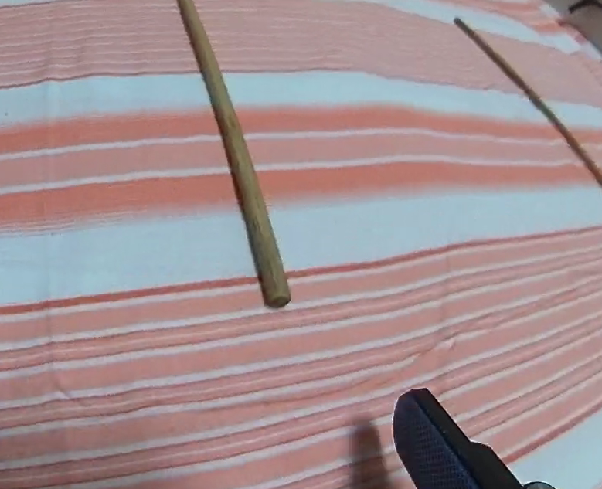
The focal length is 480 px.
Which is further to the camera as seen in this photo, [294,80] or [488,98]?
[488,98]

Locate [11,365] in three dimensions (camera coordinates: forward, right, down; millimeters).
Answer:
(105, -74, 32)

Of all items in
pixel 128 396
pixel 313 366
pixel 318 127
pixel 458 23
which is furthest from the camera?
pixel 458 23

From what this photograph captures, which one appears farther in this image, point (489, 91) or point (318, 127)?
point (489, 91)

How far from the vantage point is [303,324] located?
5.53 inches

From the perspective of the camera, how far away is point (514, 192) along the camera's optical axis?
8.56 inches

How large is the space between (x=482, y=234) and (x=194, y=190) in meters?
0.118

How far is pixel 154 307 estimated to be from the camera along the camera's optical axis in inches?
5.07

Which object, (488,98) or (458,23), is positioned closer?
(488,98)

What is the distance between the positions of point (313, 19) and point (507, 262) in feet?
0.572

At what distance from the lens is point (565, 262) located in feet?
0.659

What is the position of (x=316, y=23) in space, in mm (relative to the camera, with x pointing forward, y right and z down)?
(259, 14, -128)

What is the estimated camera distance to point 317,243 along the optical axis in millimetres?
161

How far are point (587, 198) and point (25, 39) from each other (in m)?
0.313

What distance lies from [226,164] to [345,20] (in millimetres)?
161

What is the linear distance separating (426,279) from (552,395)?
0.218ft

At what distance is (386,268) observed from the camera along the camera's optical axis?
0.163 metres

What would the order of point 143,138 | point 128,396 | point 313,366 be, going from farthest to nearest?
point 143,138 → point 313,366 → point 128,396

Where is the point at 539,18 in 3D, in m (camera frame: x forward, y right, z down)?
(0.421, 0.265, -0.232)

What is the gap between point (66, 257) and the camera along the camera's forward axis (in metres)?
0.129

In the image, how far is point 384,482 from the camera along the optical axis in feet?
0.389

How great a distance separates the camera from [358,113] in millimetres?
214

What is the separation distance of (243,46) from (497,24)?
10.55 inches
